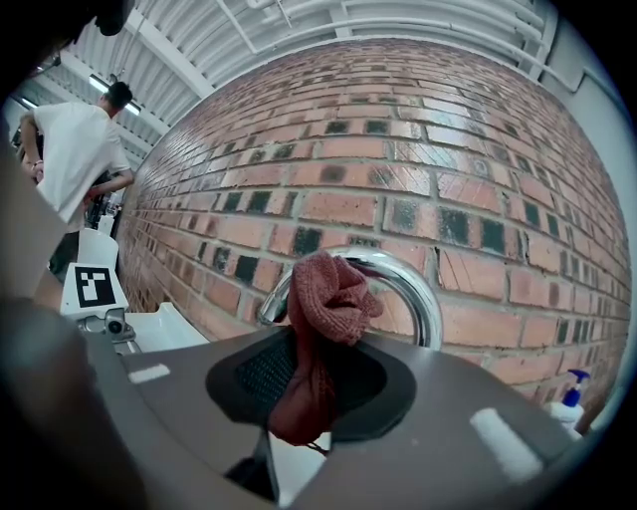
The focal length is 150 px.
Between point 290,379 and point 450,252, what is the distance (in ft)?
0.72

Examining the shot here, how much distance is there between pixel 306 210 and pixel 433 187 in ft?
0.64

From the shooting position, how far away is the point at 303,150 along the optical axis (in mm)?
261

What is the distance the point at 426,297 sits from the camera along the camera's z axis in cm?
8.9

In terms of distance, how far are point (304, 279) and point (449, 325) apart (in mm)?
194

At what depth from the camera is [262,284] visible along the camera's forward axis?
22.7 centimetres

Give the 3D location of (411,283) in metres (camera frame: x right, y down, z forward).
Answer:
(0.065, 0.022, 0.093)

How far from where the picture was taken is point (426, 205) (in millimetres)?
177

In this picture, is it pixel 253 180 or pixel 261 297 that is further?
pixel 253 180

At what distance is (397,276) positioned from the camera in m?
0.10

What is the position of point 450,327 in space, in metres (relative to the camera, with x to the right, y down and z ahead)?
(0.164, 0.093, 0.138)

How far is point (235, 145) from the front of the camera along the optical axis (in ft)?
1.15

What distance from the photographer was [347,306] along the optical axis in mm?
80

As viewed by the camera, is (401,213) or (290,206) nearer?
(401,213)

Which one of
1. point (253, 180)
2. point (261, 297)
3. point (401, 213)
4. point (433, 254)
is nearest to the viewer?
point (433, 254)

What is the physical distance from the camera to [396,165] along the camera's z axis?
0.20 meters

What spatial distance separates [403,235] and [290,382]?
0.647 ft

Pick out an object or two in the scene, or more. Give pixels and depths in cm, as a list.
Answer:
- cloth (323,300): 7.8 cm
